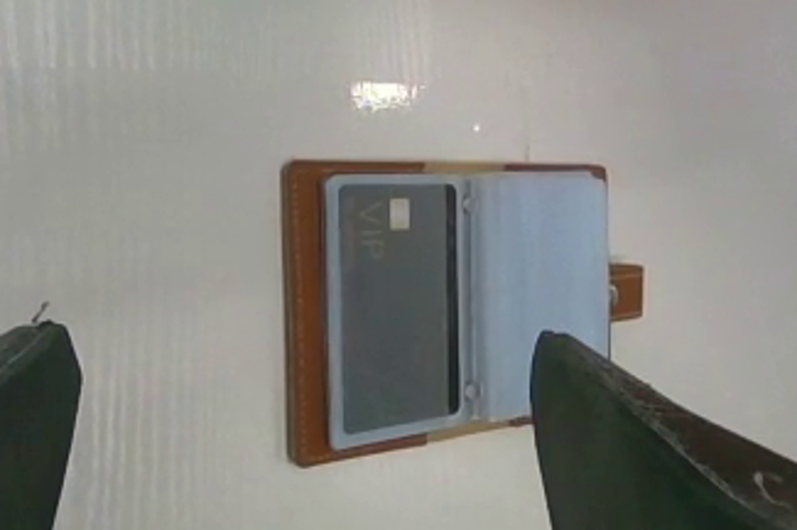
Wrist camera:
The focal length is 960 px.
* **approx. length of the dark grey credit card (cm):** 8.4
